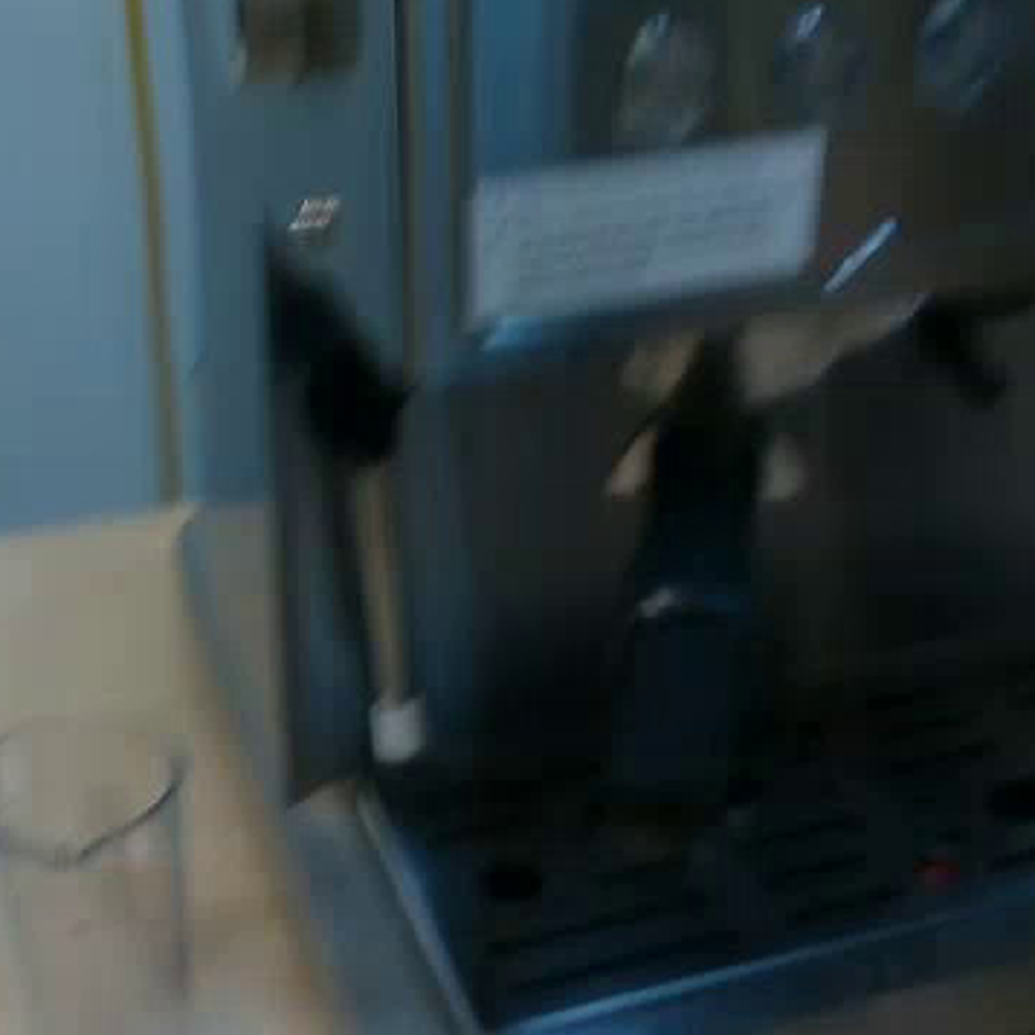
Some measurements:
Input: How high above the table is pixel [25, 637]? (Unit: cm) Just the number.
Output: 0.0
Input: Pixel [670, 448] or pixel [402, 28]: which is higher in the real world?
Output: pixel [402, 28]
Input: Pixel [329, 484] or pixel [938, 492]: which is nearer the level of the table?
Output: pixel [938, 492]
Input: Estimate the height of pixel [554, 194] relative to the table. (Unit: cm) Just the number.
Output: 25.8
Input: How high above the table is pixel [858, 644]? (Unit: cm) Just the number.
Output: 6.6
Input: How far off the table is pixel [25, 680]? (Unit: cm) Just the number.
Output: 0.0
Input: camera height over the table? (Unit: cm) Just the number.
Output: 36.7
